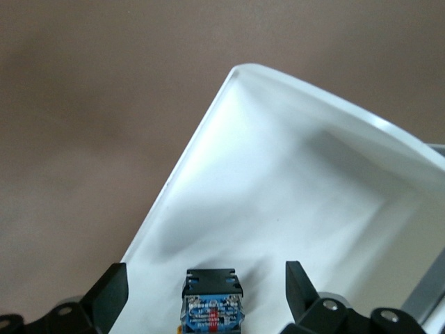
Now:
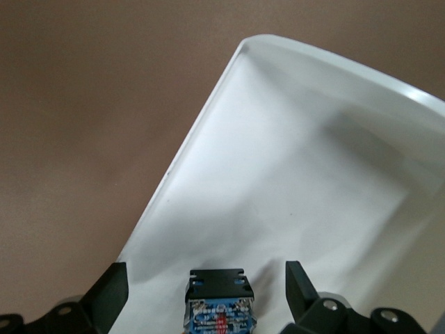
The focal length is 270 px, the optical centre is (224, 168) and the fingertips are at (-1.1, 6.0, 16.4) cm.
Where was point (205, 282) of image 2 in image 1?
[200, 280]
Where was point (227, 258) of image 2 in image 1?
[220, 259]
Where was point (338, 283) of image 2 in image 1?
[322, 280]
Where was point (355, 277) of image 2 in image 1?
[338, 274]
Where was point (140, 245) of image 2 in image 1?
[141, 247]
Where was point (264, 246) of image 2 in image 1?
[253, 249]
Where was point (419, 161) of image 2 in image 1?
[394, 174]
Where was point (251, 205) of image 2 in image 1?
[242, 212]
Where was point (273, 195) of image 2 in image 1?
[262, 203]
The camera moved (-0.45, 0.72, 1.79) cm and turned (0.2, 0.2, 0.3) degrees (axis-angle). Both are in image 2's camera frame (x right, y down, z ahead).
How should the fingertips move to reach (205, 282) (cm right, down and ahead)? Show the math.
Same point in image 1: (200, 280)
Lens distortion: small
Corrected for the turn = (200, 280) rotated by (-0.2, -0.2, -0.3) degrees = (200, 281)
Shift in x = 200 - 205 = -5 px, too small to triangulate
Depth ≈ 14.8 cm
Right of the camera = (x - centre x) · depth / focal length = (205 - 224) · 14.8 / 270 = -1.0 cm
Down from the camera = (y - centre y) · depth / focal length = (282 - 168) · 14.8 / 270 = 6.2 cm
Offset = (right, down, depth) - fingertips = (-1.0, 6.2, 14.8) - (-1.1, 6.0, 16.4) = (0.1, 0.2, -1.6) cm
Would the fingertips close on that exact spot? yes
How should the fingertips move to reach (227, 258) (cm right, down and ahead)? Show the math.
Same point in image 1: (220, 259)
Lens distortion: small
Corrected for the turn = (220, 259) rotated by (-0.2, -0.2, -0.3) degrees = (220, 260)
Shift in x = 220 - 227 = -7 px, too small to triangulate
Depth ≈ 16.2 cm
Right of the camera = (x - centre x) · depth / focal length = (227 - 224) · 16.2 / 270 = 0.2 cm
Down from the camera = (y - centre y) · depth / focal length = (258 - 168) · 16.2 / 270 = 5.4 cm
Offset = (right, down, depth) - fingertips = (0.2, 5.4, 16.2) - (-1.1, 6.0, 16.4) = (1.3, -0.6, -0.2) cm
Would the fingertips close on that exact spot? yes
